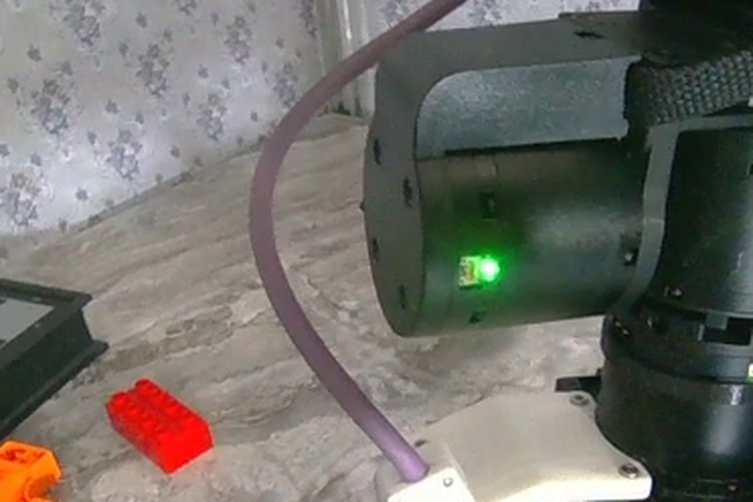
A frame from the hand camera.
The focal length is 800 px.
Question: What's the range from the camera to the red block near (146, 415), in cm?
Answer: Roughly 44.8 centimetres.

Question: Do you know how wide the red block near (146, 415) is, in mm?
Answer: Around 34 millimetres, I'd say.

